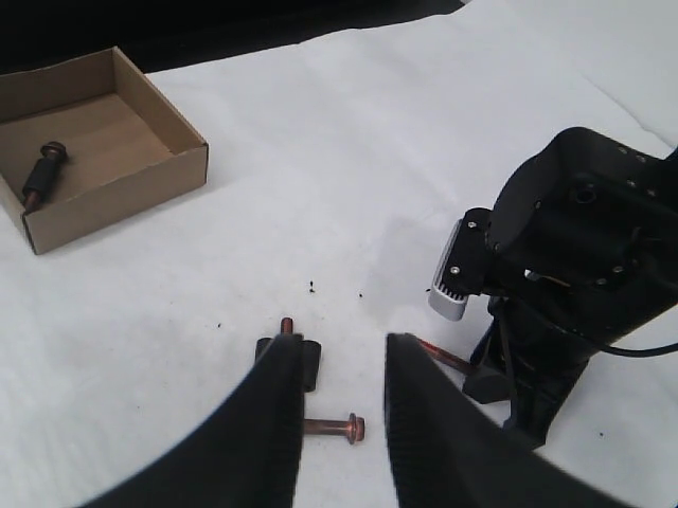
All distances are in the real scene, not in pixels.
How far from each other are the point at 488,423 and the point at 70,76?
50.5 centimetres

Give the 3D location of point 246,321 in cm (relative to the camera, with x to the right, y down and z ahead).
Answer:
(-7.2, 6.9, 40.1)

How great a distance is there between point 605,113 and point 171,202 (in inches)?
23.07

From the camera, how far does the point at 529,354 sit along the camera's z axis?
1.041 ft

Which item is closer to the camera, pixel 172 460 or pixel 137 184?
pixel 172 460

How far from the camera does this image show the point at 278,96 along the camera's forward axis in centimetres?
57.7

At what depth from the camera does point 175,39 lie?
61.2cm

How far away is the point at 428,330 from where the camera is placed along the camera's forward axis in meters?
0.433

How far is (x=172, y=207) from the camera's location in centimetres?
45.0

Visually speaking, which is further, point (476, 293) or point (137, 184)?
point (137, 184)

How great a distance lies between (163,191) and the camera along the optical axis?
44.1cm

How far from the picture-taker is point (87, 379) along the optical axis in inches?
13.73

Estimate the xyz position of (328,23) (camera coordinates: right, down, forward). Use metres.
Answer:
(-0.015, -0.282, 0.714)

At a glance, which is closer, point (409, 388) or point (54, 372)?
point (409, 388)

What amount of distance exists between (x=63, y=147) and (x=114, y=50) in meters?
0.107

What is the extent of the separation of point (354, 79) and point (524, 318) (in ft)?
1.343

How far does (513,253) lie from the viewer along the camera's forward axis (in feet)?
0.873
